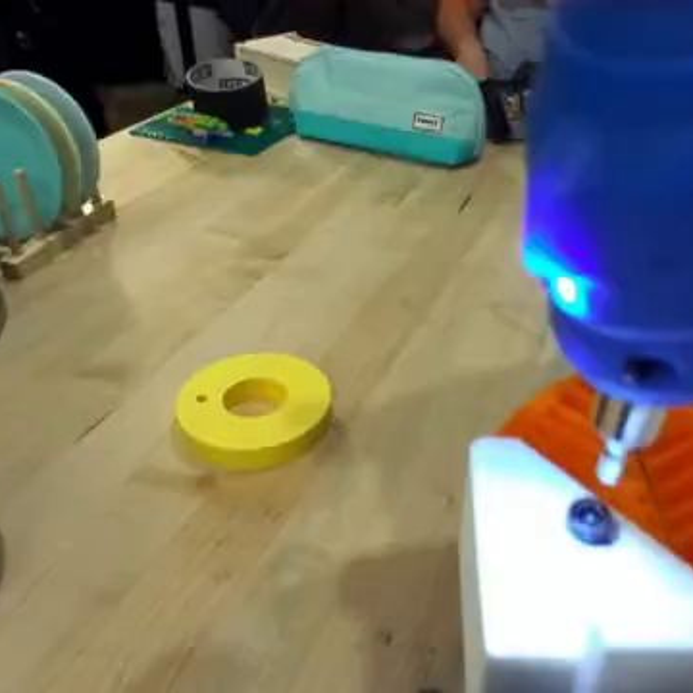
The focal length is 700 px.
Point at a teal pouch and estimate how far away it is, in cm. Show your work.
Pixel: (393, 104)
Edge pixels: (294, 88), (484, 119)
Size in the image = sqrt((484 - 294)**2 + (119 - 88)**2) = 193 px
Real size ~ 22.2 cm
Depth = focal length * real size / size in the image = 700 * 22.2 / 193 = 80.5 cm
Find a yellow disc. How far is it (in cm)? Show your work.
Pixel: (253, 410)
Edge pixels: (176, 411), (328, 411)
Size in the image = 328 - 176 = 152 px
Real size ~ 8.6 cm
Depth = focal length * real size / size in the image = 700 * 8.6 / 152 = 39.6 cm
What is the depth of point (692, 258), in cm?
8.3
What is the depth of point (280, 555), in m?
0.343
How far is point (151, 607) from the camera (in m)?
0.316
